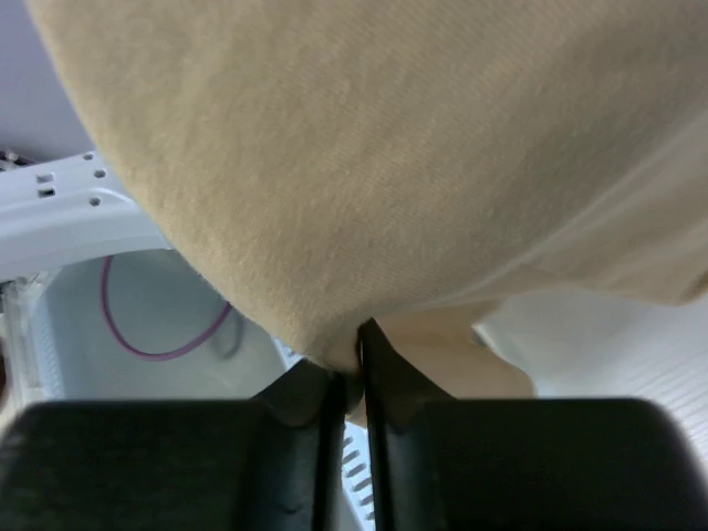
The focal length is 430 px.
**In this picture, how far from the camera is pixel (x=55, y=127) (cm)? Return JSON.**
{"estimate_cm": 52.5}

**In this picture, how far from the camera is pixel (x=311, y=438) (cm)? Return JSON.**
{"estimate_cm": 6.4}

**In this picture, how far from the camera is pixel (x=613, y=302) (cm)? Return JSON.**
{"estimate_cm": 26.6}

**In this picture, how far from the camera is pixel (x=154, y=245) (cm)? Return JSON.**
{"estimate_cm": 29.1}

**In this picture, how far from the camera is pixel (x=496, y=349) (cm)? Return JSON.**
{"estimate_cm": 29.8}

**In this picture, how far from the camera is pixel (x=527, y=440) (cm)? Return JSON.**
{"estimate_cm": 3.2}

